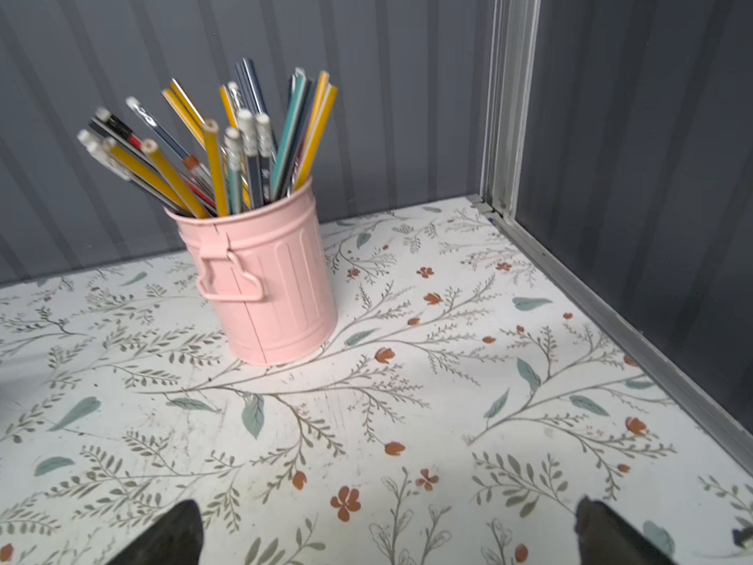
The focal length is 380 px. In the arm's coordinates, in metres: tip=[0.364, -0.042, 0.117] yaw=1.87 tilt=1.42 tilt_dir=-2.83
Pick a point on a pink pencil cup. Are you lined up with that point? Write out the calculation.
Pink pencil cup: pixel (258, 252)
Spot straight below the gripper: below the image
Gap right in the image ~ -0.080 m
Gap up in the image ~ 0.163 m
Image right, in the arm's axes = (cos(yaw), sin(yaw)) = (cos(1.87), sin(1.87)) = (-0.295, 0.956)
Image up, in the arm's axes = (-sin(yaw), cos(yaw)) = (-0.956, -0.295)
Move = gap right * image right + gap up * image up = -0.080 * (-0.295, 0.956) + 0.163 * (-0.956, -0.295) = (-0.132, -0.125) m
New position = tip + move = (0.364, -0.042) + (-0.132, -0.125) = (0.232, -0.167) m
Distance to move = sqrt((-0.132)**2 + (-0.125)**2) = 0.182 m
Lined up (within 0.02 m)? 0.182 >= 0.02, so no
